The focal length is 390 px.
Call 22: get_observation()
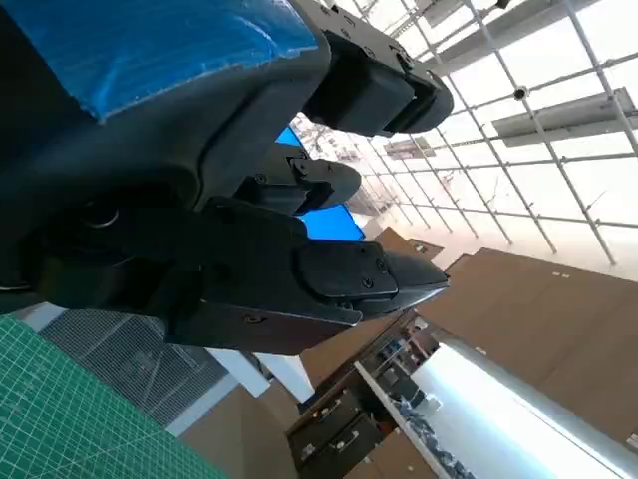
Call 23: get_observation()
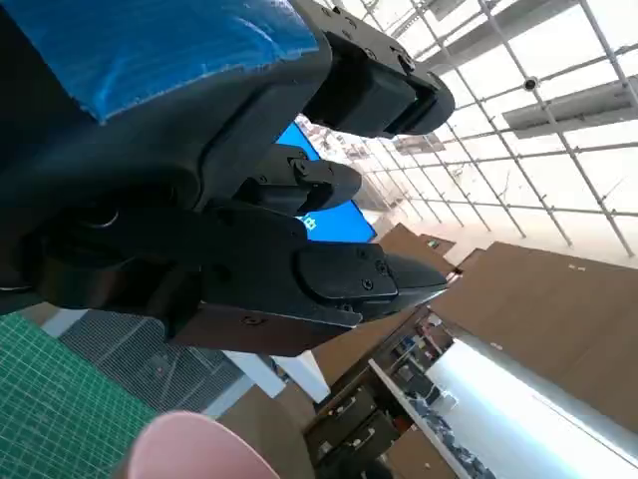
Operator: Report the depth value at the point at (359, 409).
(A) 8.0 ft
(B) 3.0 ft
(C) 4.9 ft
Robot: (A) 8.0 ft
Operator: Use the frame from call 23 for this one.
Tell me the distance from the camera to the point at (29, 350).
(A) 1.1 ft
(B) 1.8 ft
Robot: (A) 1.1 ft
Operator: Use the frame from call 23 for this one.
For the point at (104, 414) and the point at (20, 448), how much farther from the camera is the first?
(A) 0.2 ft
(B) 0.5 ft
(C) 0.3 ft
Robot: (C) 0.3 ft
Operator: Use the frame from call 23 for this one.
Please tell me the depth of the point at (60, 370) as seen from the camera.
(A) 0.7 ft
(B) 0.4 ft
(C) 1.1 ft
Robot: (C) 1.1 ft
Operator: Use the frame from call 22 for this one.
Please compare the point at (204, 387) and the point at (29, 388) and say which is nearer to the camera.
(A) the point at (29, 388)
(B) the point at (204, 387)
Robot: (A) the point at (29, 388)
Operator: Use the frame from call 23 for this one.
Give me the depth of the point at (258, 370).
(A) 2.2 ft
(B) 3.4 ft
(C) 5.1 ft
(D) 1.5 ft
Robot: (B) 3.4 ft
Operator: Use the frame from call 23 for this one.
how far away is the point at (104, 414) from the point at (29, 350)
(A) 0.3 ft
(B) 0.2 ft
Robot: (A) 0.3 ft
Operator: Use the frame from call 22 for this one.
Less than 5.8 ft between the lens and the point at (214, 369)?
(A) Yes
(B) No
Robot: (A) Yes
